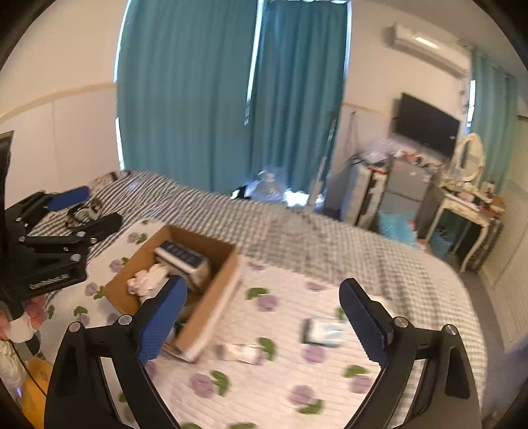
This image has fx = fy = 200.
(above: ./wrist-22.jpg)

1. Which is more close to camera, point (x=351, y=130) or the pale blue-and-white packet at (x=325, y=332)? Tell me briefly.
The pale blue-and-white packet at (x=325, y=332), I think.
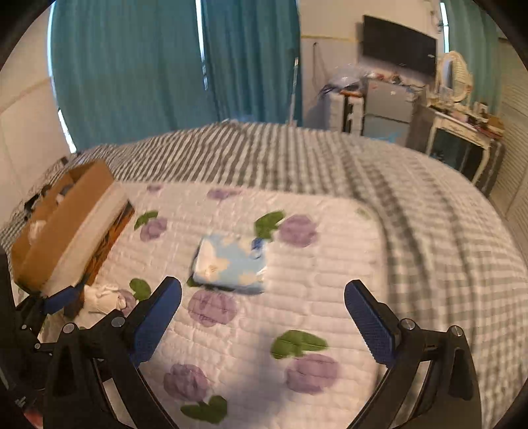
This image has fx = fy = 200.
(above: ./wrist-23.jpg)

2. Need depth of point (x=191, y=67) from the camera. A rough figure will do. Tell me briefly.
136 centimeters, roughly.
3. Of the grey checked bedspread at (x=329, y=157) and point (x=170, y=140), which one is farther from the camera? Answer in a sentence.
That's point (x=170, y=140).
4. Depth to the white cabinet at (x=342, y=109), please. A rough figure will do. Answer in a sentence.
I'd say 126 centimeters.
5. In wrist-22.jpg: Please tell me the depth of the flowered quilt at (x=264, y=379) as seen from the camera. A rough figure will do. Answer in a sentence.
The depth is 27 centimeters.
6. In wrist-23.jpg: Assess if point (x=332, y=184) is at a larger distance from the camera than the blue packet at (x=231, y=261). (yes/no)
yes
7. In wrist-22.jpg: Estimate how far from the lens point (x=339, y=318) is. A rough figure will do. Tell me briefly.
Somewhere near 36 centimeters.
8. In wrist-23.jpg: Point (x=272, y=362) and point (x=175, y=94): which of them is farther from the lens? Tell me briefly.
Farther: point (x=175, y=94)
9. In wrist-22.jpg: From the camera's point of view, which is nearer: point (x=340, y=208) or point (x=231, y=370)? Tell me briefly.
Point (x=231, y=370), I think.
